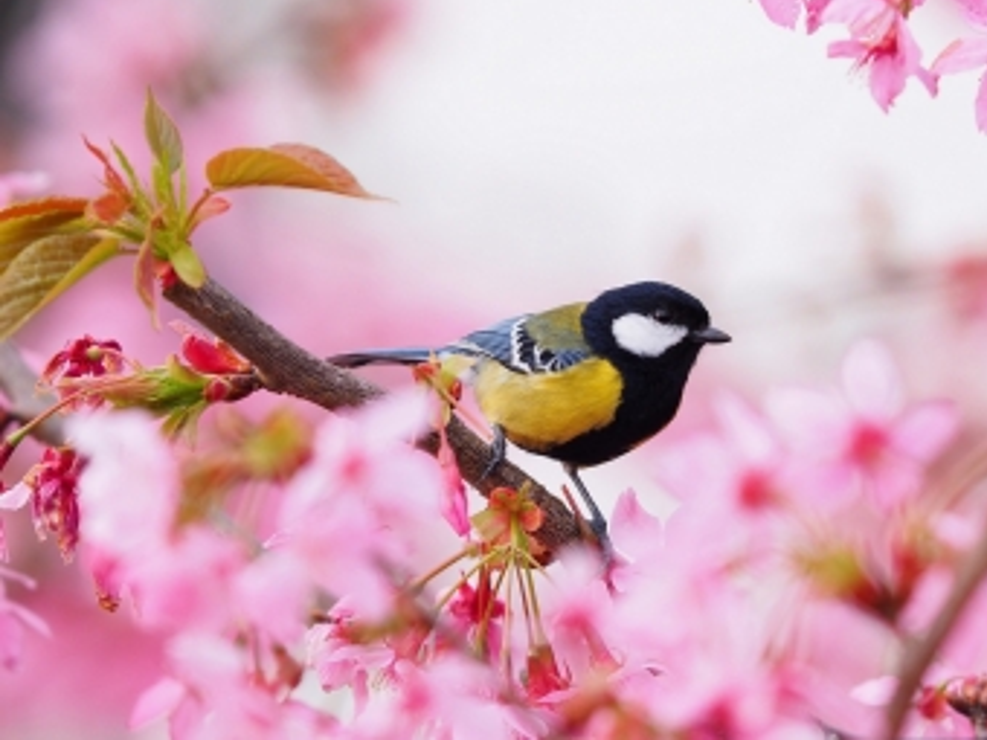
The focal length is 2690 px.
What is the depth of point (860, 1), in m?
0.578
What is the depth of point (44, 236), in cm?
56.8
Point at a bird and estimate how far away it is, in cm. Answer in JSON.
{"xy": [576, 375], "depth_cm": 83.4}
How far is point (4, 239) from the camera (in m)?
0.566
